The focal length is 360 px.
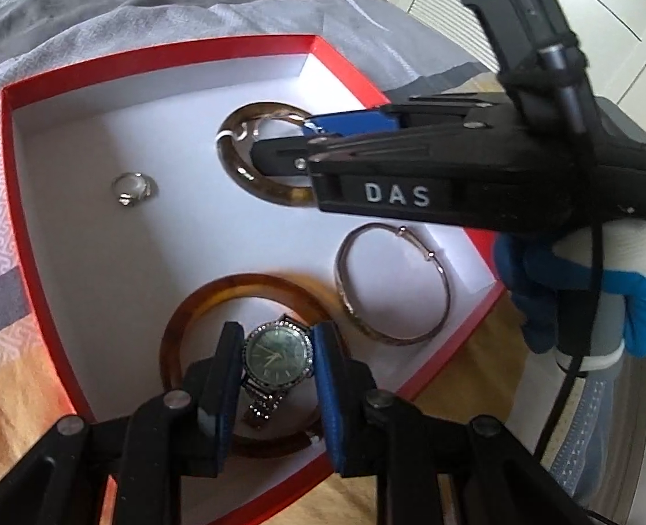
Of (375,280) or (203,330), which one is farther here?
(375,280)

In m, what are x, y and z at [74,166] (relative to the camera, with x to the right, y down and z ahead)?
(-0.122, -0.047, 0.139)

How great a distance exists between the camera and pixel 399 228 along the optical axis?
0.20m

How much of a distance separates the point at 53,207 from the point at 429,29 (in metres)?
0.54

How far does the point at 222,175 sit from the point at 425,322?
13.0cm

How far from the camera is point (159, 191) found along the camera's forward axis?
0.15m

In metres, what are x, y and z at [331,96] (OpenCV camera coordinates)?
(0.008, -0.115, 0.228)

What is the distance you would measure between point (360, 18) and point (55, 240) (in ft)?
1.31

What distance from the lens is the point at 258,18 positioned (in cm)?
26.9

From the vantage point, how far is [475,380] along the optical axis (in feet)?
0.55

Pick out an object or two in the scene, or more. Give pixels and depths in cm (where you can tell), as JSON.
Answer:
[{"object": "green-faced watch", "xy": [277, 356], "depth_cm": 11.6}, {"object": "amber bangle", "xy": [191, 312]}, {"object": "thin silver cuff", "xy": [392, 288], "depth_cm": 18.3}]

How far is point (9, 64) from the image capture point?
0.14 meters

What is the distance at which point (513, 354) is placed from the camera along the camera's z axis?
0.601ft

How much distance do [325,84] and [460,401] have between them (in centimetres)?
21.4

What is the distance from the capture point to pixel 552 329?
140mm

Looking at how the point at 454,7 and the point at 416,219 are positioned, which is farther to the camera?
the point at 454,7

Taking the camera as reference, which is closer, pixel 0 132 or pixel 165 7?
pixel 0 132

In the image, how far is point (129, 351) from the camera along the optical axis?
0.12 metres
